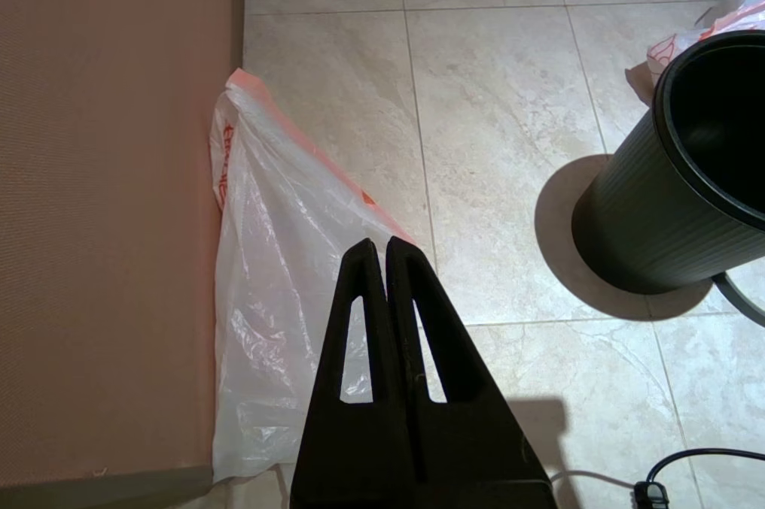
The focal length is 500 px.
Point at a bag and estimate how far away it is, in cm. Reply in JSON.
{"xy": [298, 213], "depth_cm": 53.1}
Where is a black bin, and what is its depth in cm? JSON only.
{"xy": [700, 200], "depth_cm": 48.8}
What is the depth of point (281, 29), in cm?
89.2
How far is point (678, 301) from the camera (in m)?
0.721
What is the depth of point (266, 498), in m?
0.635
